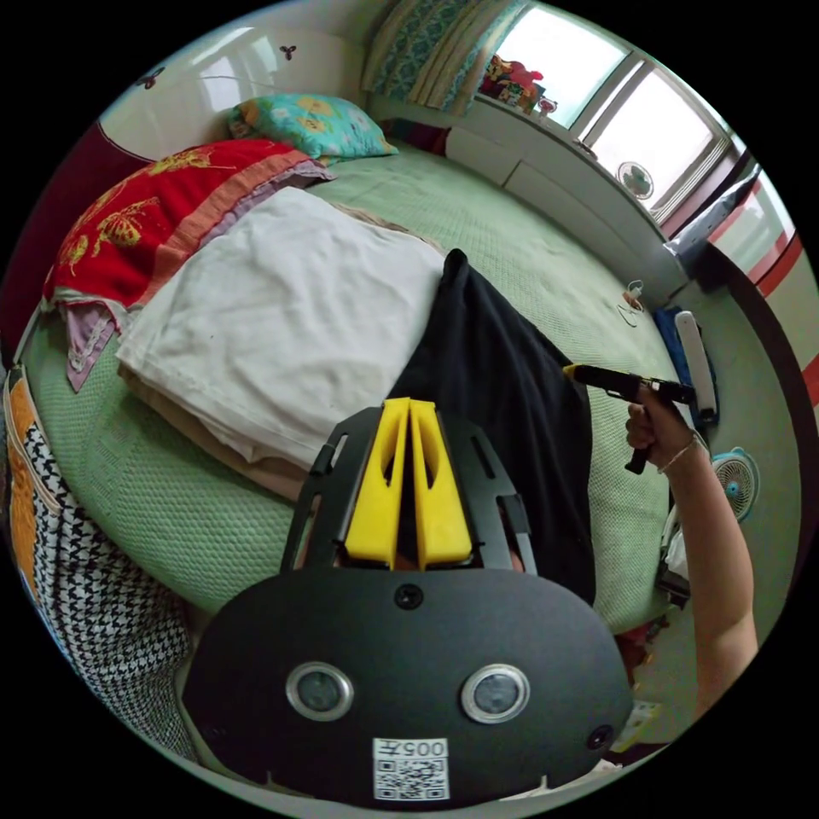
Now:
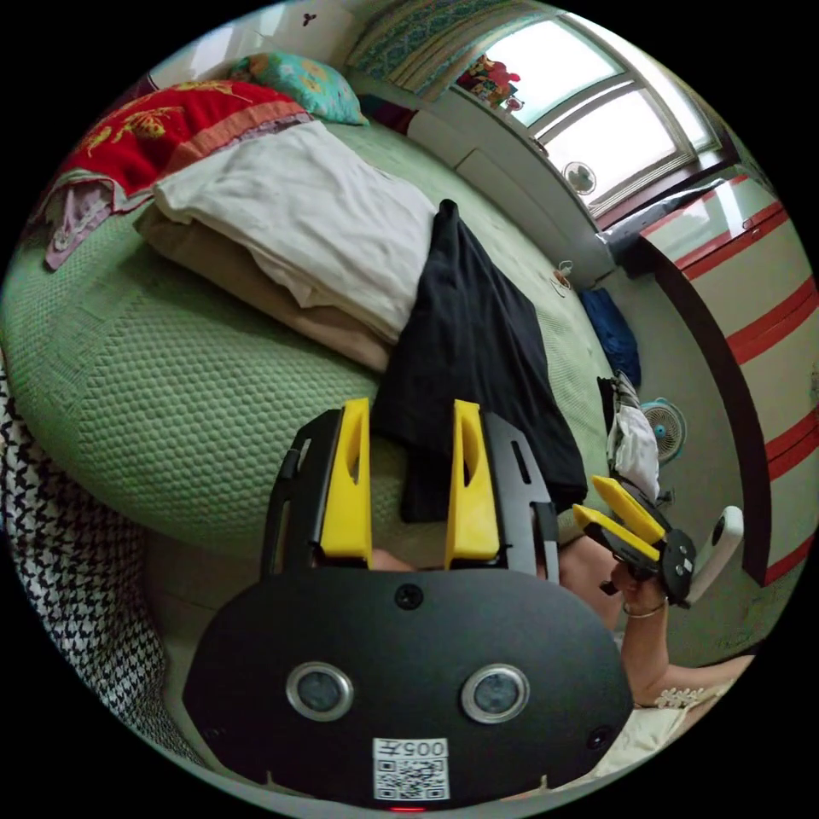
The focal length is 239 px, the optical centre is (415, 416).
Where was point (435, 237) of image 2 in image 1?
[430, 317]
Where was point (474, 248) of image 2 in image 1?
[493, 308]
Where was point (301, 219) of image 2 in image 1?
[236, 365]
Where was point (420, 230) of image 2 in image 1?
[406, 317]
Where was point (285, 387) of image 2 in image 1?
[246, 533]
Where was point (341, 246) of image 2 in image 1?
[277, 392]
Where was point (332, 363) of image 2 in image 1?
[288, 508]
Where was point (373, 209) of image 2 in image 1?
[335, 308]
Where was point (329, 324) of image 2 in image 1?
[280, 476]
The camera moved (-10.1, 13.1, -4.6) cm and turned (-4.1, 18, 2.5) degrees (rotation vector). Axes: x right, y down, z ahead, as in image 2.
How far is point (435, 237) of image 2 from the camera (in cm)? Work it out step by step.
Match in image 1: (430, 317)
Lens distortion: too large to triangulate
Depth ≈ 29.9 cm
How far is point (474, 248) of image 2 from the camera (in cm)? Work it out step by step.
Match in image 1: (493, 308)
Lens distortion: too large to triangulate
Depth ≈ 36.6 cm
